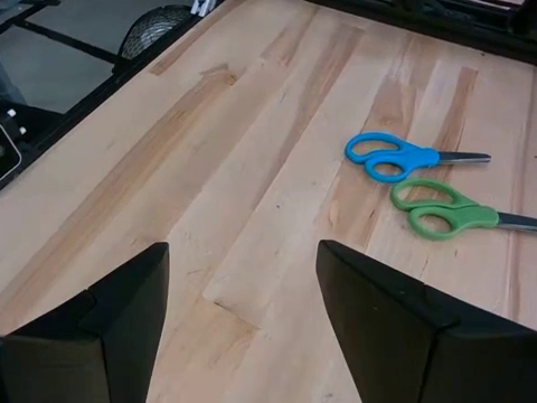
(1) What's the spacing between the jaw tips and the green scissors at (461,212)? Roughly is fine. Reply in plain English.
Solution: Straight-line range from the fingertips to the green scissors at (461,212): 25 cm.
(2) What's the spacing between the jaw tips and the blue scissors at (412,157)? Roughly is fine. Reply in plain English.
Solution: Straight-line range from the fingertips to the blue scissors at (412,157): 26 cm.
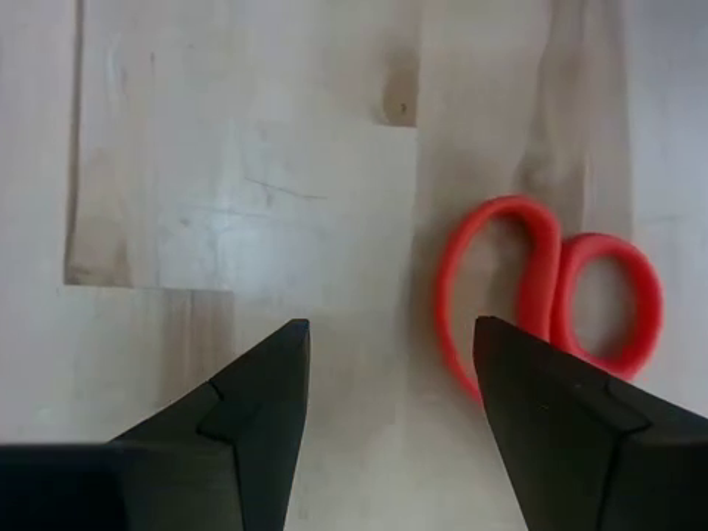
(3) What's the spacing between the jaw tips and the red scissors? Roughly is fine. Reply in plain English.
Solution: Straight-line range from the fingertips to the red scissors: 5 cm.
